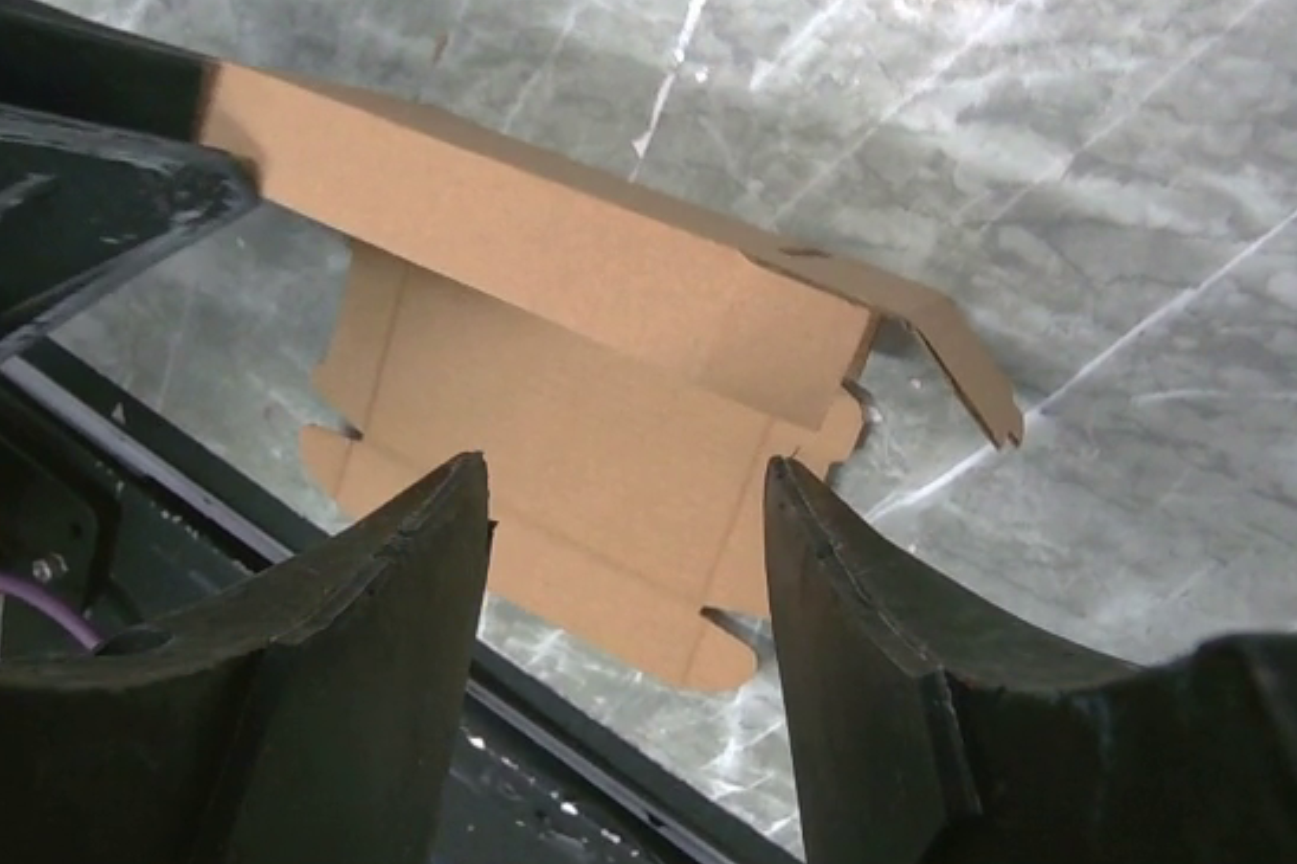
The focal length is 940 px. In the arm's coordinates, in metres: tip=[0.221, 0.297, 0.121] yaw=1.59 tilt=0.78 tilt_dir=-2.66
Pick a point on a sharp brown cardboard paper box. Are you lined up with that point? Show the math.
Sharp brown cardboard paper box: at (552, 316)
Going straight down, the gripper lands at: (807, 360)
Error right in the picture ≈ -0.028 m
Error up in the picture ≈ 0.022 m
Picture right, in the arm's axes = (cos(yaw), sin(yaw)) = (cos(1.59), sin(1.59)) = (-0.019, 1.000)
Picture up, in the arm's axes = (-sin(yaw), cos(yaw)) = (-1.000, -0.019)
Move = error right · picture right + error up · picture up = -0.028 · (-0.019, 1.000) + 0.022 · (-1.000, -0.019) = (-0.021, -0.028) m
New position = tip + move = (0.221, 0.297) + (-0.021, -0.028) = (0.200, 0.269) m
Distance to move = √((-0.021)² + (-0.028)²) = 0.035 m
Lined up (within 0.02 m)? 0.035 ≥ 0.02, so no
